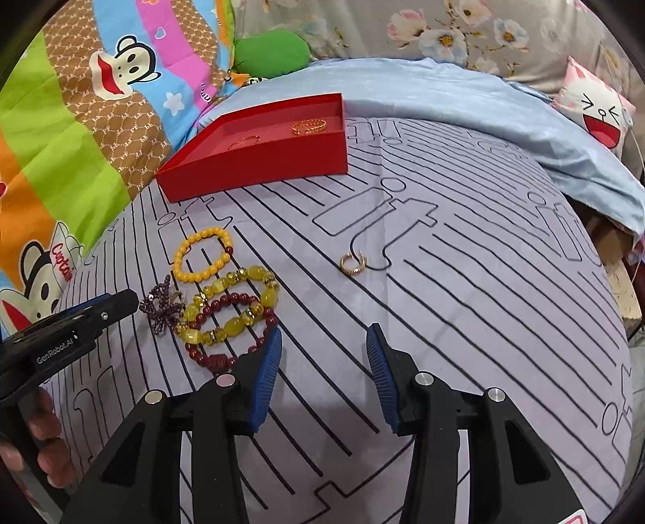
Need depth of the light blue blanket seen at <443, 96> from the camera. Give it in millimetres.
~383 millimetres
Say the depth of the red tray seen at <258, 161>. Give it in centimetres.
~24.1 centimetres
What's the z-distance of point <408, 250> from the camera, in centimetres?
~17.6 centimetres
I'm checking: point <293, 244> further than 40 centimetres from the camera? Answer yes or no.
No
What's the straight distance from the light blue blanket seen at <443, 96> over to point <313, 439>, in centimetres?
~58.8 centimetres
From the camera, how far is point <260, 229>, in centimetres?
~21.5 centimetres
